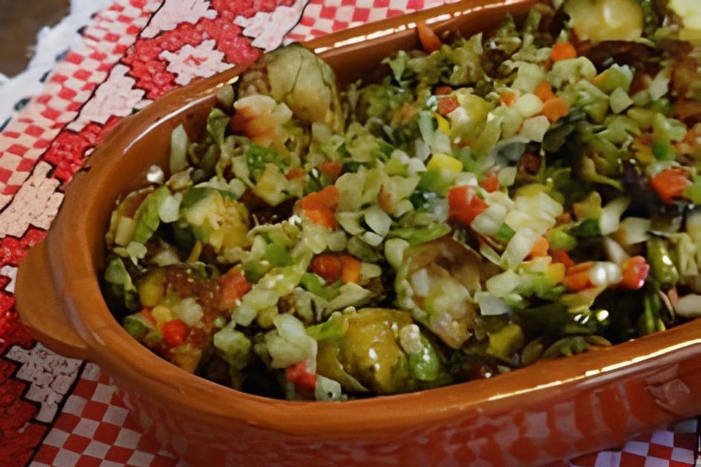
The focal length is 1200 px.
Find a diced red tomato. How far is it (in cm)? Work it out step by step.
Pixel: (670, 184)
Edges: (655, 190), (687, 178)
Size in pixels = √((687 − 655)² + (190 − 178)²) = 34 px
True size ≈ 1.4 cm
Distance = focal length × true size ÷ size in pixels = 1200 × 1.4 ÷ 34 = 49.4 cm
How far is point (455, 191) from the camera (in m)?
0.487
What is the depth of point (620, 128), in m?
0.514
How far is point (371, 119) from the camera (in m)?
0.540
